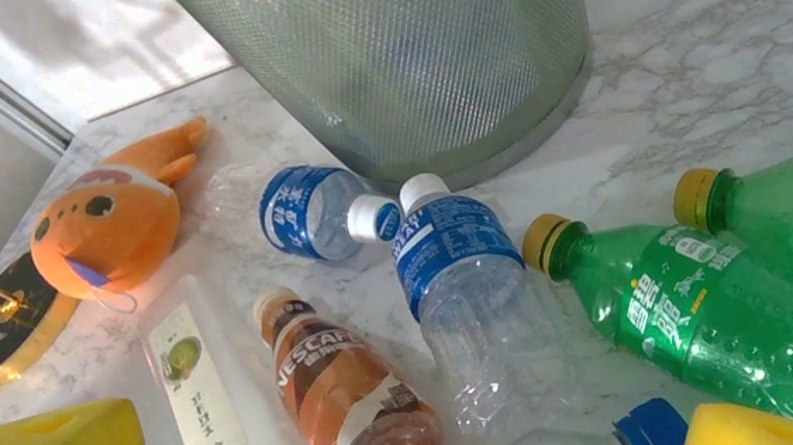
Q1. If a robot wrongly reported which side of the blue-labelled bottle at [313, 211] the orange plush toy is on, what did it report, left or right?
A1. right

Q2. From the camera's own point of view, is the orange plush toy toward its left or right?
A2. left

Q3. If the blue-labelled bottle at [313, 211] got shoved toward the green bottle at [679, 296], would it move to the right from the camera's view?
A3. yes

Q4. Of the two upright gridlines in a rule-of-thirds overlay, which one, left or right, is closer to the green bottle at [679, 296]?
A4. right

Q5. Picture a shutter sliding down over the image from the top. Which gets covered first: the green bottle at [679, 296] or the blue-labelled bottle at [313, 211]?
A5. the blue-labelled bottle

Q6. Reading the image line by line, starting at the top like a page of text, which of the green bottle at [679, 296] or the blue-labelled bottle at [313, 211] comes earlier?
A6. the blue-labelled bottle

